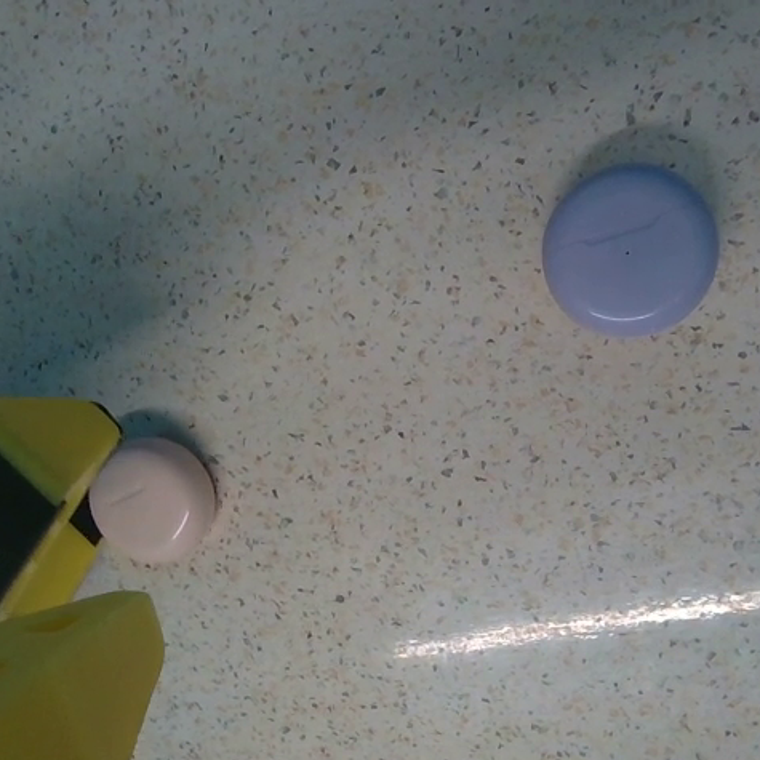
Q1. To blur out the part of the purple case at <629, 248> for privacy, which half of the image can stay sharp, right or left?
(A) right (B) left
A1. (B)

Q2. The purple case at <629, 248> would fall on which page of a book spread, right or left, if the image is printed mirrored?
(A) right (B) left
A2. (B)

